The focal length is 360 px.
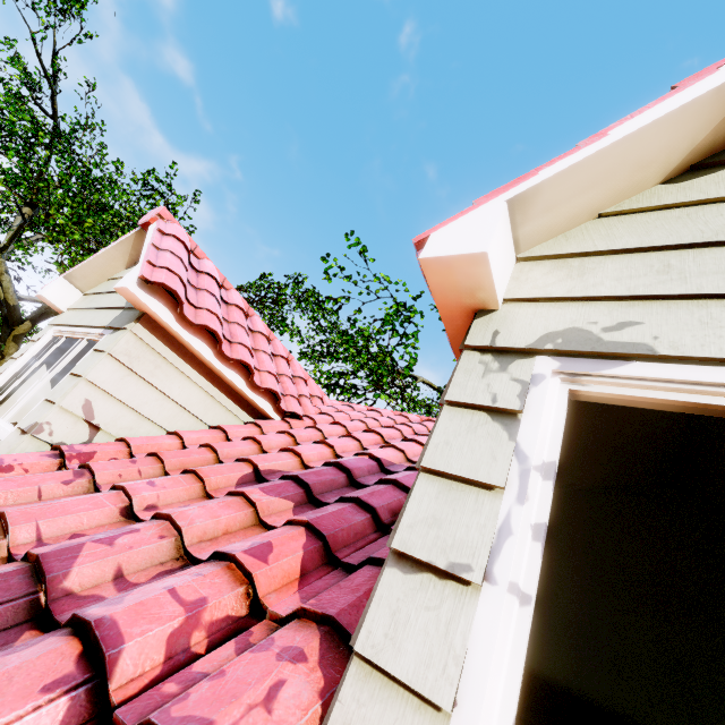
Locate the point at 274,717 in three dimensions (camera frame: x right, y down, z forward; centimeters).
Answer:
(-20, 82, 84)

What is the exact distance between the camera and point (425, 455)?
115 cm

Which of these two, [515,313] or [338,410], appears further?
[338,410]

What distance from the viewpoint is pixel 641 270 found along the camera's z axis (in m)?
1.26

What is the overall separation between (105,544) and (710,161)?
2867 millimetres

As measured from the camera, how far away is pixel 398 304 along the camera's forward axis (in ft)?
39.6

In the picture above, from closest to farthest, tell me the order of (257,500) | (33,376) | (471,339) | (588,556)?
(471,339), (257,500), (33,376), (588,556)

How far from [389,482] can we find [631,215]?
1964 millimetres

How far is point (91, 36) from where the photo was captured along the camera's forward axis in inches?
965

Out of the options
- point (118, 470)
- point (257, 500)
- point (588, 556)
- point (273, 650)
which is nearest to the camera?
point (273, 650)

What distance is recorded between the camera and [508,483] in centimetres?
101

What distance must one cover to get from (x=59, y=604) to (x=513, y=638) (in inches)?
56.6

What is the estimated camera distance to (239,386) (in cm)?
379

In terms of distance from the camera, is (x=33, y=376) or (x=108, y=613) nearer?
(x=108, y=613)

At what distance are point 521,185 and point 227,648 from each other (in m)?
1.91

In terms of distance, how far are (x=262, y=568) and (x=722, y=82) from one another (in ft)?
8.04

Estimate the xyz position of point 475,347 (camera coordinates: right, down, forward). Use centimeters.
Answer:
(42, -6, 136)

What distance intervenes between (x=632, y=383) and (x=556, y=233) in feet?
2.57

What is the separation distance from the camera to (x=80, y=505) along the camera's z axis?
1802 mm

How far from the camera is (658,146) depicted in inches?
54.6

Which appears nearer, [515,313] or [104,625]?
[104,625]

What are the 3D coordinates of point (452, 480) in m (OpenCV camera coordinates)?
(0.27, 0.35, 1.08)

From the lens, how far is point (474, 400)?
3.95ft
